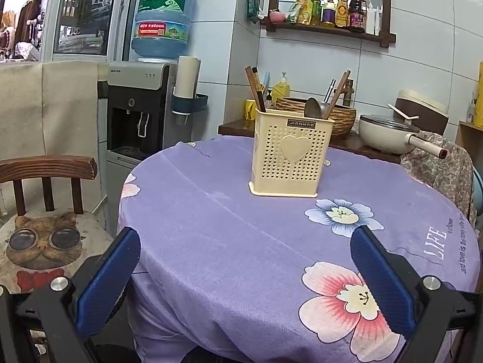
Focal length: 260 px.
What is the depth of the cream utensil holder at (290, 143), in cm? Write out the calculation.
True size ~ 13.7 cm
Edge pixels: (253, 151), (325, 158)
Apparent size = sqrt((325 - 253)**2 + (158 - 151)**2) = 72 px
Depth = focal length * true size / apparent size = 260 * 13.7 / 72 = 49.5 cm
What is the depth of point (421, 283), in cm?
6.3
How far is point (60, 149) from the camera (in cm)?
87.6
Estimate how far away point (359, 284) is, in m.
0.259
